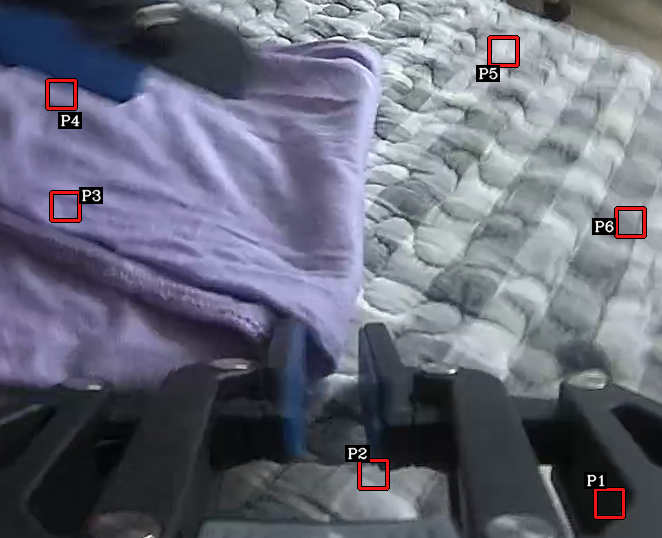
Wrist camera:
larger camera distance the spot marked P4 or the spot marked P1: the spot marked P4
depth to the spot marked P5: 0.326m
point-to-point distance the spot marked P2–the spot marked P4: 0.185m
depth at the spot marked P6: 0.231m
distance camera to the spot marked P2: 0.156m
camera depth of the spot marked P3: 0.203m
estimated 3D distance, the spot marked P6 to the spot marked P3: 0.196m
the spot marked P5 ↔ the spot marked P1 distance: 0.297m
